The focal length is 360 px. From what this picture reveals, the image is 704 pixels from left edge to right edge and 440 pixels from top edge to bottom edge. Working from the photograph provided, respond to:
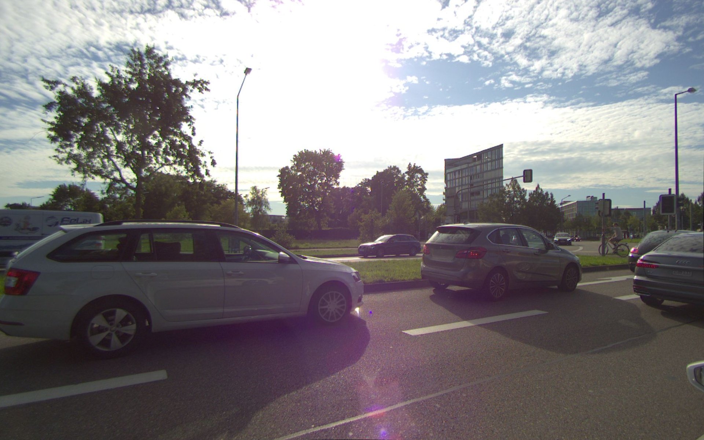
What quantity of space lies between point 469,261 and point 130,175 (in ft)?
68.0

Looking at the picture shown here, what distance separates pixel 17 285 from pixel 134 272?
1.05m

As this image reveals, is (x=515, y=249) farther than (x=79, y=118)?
No

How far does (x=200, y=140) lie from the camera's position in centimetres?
2267

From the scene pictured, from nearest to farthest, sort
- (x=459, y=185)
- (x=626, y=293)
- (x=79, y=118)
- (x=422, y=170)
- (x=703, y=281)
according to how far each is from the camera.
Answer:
(x=703, y=281) → (x=626, y=293) → (x=79, y=118) → (x=459, y=185) → (x=422, y=170)

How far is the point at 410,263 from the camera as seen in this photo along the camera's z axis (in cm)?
1236

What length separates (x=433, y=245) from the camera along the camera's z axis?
26.0 feet

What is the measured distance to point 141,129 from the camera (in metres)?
19.0

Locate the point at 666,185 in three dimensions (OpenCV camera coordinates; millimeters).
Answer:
(15848, -1802, 18323)

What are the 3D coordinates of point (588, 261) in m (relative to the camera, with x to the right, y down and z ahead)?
(8.61, 1.38, 13.31)

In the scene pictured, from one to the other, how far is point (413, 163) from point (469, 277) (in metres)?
71.8

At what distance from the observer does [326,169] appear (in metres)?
77.7

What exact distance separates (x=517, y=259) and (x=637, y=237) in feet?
6.92

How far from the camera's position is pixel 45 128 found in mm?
18113

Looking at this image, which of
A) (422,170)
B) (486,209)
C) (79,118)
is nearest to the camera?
(79,118)

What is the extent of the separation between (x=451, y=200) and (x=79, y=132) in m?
27.8

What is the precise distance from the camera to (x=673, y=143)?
22.3 m

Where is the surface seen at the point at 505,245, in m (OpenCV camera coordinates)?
(3.12, 0.45, 7.45)

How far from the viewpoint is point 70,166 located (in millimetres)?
19109

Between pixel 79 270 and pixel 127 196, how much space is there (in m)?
20.3

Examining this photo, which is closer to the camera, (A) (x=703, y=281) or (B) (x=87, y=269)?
(B) (x=87, y=269)

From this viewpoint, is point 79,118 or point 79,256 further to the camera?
point 79,118

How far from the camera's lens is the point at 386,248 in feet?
75.6
